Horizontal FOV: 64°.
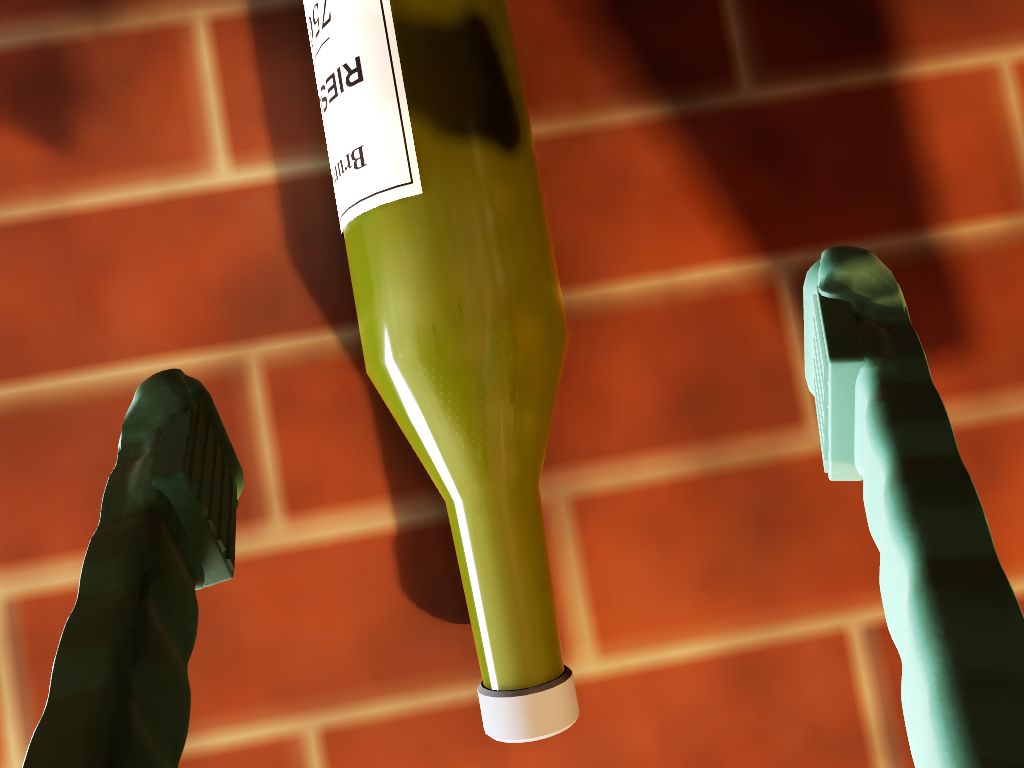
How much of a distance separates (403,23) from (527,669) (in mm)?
217

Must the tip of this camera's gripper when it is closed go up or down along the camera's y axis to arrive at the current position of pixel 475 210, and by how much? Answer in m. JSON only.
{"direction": "up", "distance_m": 0.054}

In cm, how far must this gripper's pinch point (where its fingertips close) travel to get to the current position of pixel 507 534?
11.0

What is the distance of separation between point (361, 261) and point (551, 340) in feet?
0.227

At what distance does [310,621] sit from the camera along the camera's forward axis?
332mm

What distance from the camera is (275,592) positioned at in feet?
1.089

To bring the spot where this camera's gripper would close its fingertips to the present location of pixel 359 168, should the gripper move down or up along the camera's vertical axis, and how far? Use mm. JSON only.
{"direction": "up", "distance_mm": 69}

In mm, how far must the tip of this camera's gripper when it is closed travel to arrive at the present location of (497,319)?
85

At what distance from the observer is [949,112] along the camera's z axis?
35.7 cm

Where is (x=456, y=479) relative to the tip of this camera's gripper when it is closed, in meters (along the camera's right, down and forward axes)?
(-0.018, 0.034, 0.097)

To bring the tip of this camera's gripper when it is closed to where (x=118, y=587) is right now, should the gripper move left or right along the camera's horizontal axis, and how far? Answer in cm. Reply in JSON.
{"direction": "left", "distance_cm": 5.7}

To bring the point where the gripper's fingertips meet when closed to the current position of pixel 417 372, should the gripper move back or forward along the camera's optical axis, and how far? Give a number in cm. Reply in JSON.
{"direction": "forward", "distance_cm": 8.6}

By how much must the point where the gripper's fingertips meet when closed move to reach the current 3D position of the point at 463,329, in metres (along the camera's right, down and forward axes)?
(-0.014, -0.015, 0.080)

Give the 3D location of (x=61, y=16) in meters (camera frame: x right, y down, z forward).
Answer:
(-0.192, -0.157, 0.346)

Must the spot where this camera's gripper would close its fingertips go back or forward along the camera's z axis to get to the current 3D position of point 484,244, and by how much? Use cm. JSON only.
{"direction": "forward", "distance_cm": 8.4}

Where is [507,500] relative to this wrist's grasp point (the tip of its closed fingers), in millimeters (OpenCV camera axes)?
(-1, 41, 97)

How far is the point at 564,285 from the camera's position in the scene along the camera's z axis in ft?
1.133

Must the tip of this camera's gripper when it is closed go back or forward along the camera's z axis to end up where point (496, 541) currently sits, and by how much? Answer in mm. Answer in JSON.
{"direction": "forward", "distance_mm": 96}

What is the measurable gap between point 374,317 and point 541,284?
57 millimetres

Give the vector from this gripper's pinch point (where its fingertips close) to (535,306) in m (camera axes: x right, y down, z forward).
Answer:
(0.009, -0.023, 0.091)
